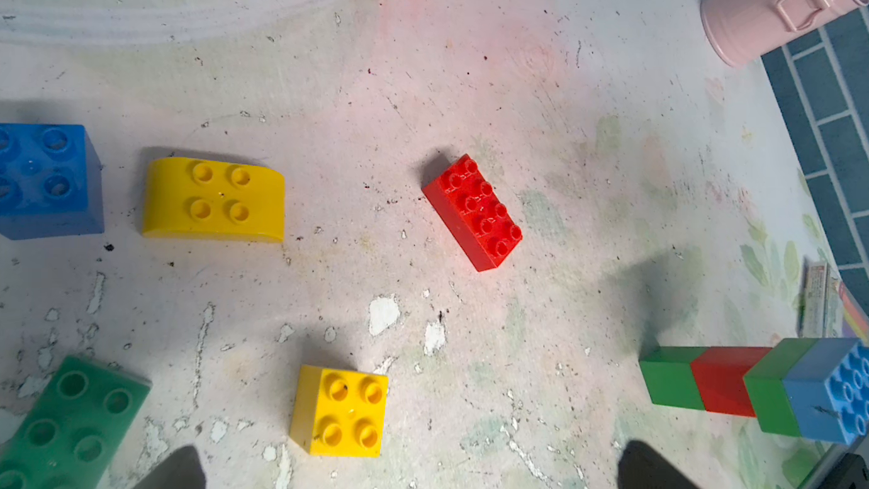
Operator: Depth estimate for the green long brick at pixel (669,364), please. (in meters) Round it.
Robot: 0.31 meters
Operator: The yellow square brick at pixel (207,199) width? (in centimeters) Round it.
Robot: 3 centimeters
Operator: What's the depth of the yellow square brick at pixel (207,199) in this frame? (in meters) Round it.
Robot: 0.19 meters
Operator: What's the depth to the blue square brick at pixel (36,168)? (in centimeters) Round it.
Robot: 15 centimeters
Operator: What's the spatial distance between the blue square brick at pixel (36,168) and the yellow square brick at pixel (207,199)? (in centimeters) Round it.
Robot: 6 centimeters
